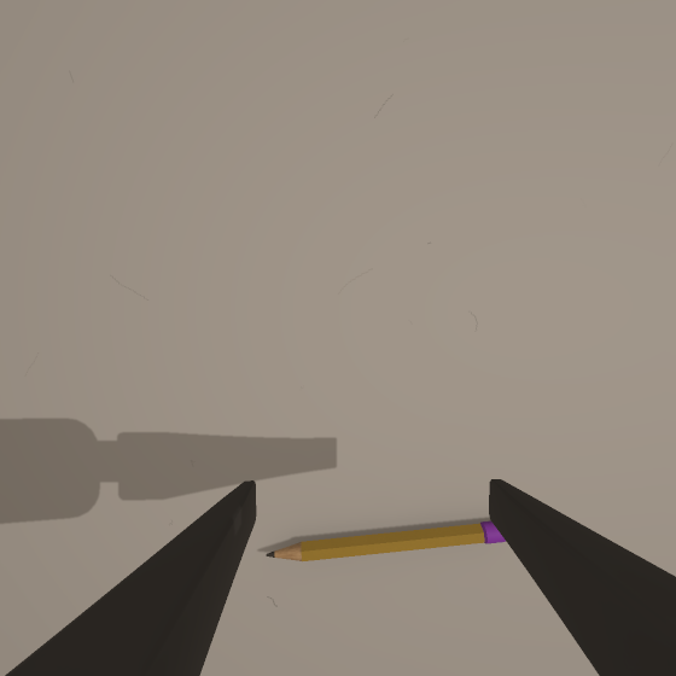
The pencil at pixel (390, 542) is how far from the camera?
a. 42 millimeters
b. 154 millimeters
c. 296 millimeters
d. 81 millimeters
Answer: b
The spot at (308, 193) is how far from the camera?
a. 153 millimeters
b. 249 millimeters
Answer: a
The spot at (51, 302) is how far from the camera?
a. 302 millimeters
b. 108 millimeters
c. 214 millimeters
d. 152 millimeters
Answer: d
